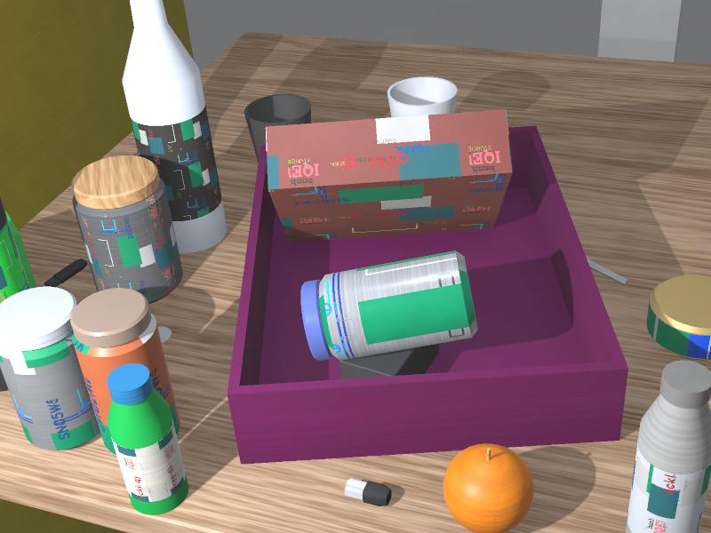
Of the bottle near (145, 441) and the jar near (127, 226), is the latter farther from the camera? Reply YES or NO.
YES

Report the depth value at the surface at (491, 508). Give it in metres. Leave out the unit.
0.658

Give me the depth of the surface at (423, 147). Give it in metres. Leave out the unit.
0.854

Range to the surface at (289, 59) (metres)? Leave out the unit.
1.434

